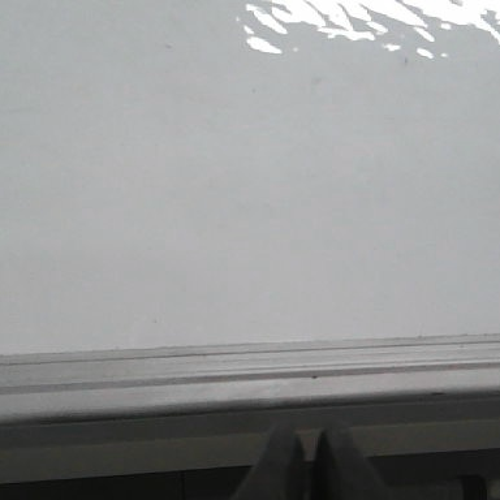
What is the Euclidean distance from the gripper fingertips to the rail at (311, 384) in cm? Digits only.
8.4
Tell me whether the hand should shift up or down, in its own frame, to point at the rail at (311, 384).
down
